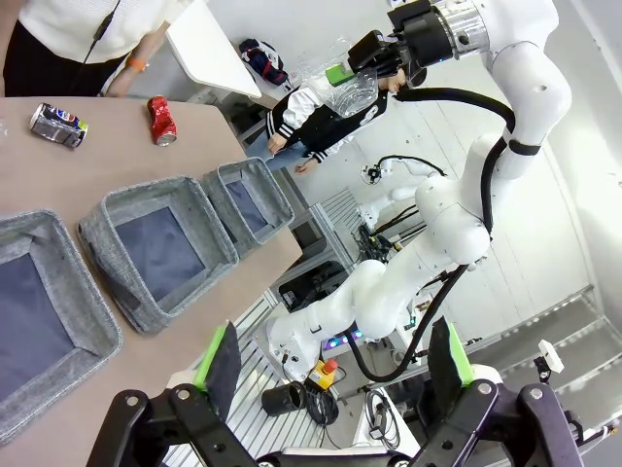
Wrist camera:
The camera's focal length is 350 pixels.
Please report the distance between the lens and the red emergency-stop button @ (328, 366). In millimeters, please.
1083 millimeters
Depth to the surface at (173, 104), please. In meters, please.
0.921 meters
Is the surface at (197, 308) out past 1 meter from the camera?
no
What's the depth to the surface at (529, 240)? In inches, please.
122.0 inches
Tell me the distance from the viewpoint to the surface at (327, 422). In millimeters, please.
1049 millimeters
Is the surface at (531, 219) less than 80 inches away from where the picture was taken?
no
